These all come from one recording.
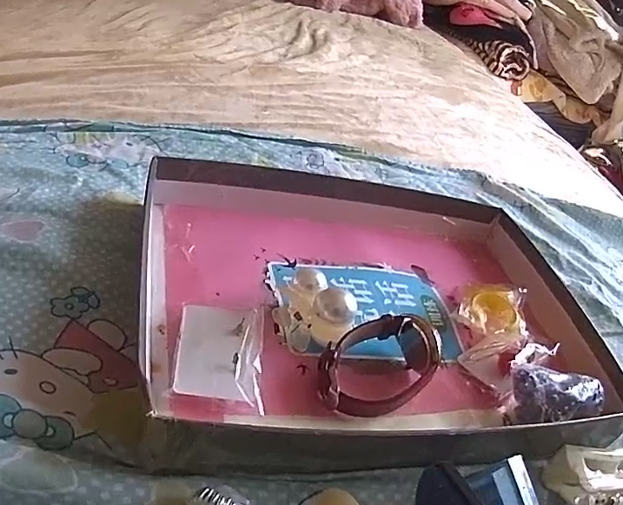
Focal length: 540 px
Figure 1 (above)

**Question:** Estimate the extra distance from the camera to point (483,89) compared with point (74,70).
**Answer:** 48.6 cm

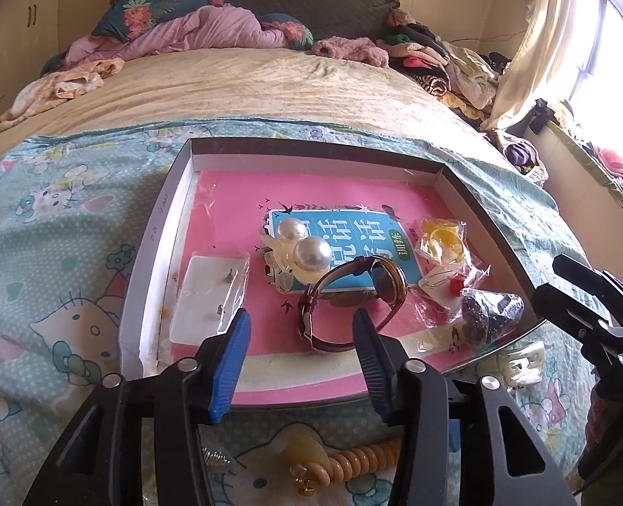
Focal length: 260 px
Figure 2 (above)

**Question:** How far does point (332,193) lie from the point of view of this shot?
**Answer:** 25.3 cm

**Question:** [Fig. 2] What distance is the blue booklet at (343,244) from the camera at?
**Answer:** 20.6 cm

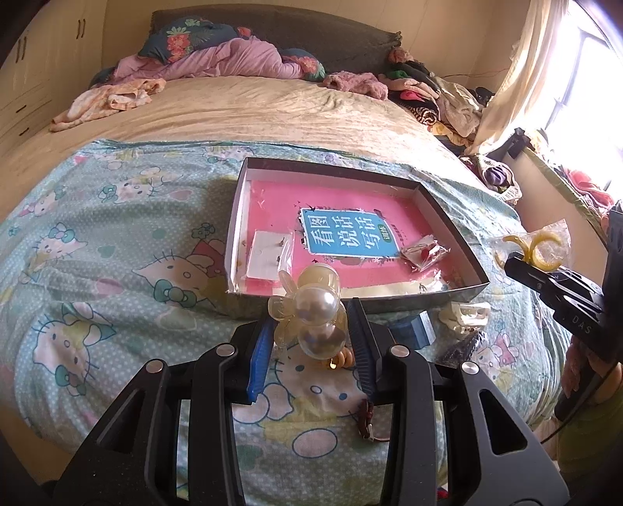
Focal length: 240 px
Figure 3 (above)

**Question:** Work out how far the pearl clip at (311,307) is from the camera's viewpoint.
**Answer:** 10.2 cm

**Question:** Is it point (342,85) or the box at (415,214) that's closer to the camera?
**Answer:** the box at (415,214)

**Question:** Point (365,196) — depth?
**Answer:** 37.2 cm

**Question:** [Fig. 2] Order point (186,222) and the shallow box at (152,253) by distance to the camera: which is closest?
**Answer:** the shallow box at (152,253)

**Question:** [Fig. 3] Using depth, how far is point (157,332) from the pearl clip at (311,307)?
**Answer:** 14.4 cm

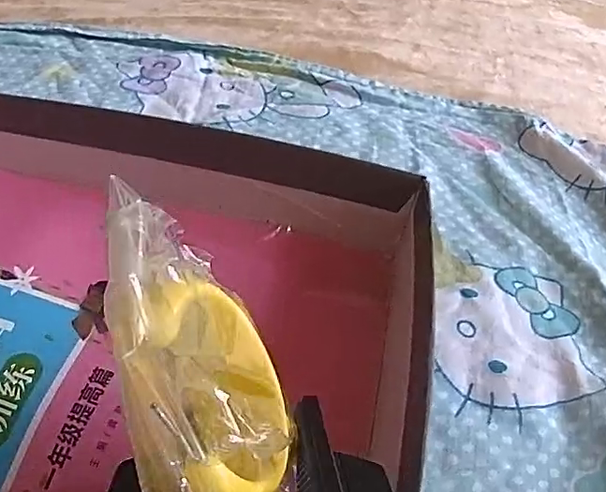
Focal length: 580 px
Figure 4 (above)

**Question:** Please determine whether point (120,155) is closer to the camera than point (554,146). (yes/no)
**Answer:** yes

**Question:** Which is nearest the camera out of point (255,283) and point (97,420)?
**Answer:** point (97,420)

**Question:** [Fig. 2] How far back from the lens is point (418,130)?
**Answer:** 49.3 cm

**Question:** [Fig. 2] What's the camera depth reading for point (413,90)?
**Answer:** 85.5 cm

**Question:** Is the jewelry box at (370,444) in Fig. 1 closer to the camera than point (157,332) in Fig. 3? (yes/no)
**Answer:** no

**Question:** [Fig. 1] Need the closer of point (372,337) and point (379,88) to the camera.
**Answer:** point (372,337)

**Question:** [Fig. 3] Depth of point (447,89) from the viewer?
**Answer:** 137.3 cm

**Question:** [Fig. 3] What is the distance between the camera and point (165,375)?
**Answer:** 6.1 cm

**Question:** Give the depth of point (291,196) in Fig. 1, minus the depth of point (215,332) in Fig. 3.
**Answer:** 22.5 cm

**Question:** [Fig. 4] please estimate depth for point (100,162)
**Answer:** 21.8 cm

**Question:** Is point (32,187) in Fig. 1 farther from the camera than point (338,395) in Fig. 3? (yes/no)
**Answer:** yes

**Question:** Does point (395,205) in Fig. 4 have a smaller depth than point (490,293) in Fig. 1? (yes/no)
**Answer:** yes

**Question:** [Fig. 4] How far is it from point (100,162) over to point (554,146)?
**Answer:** 23.5 cm

